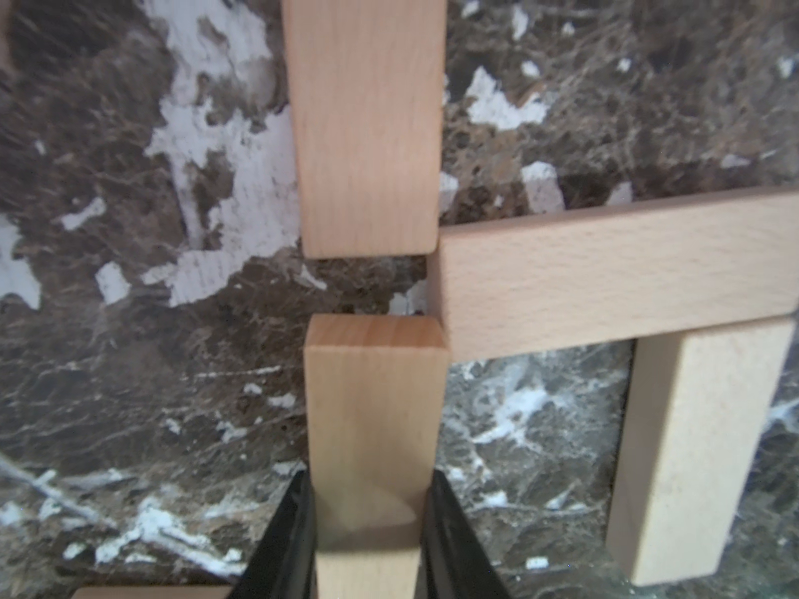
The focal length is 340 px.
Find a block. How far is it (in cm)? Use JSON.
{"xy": [372, 405], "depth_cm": 7.3}
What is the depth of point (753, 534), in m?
0.128
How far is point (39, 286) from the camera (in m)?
0.083
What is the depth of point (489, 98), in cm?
7.6
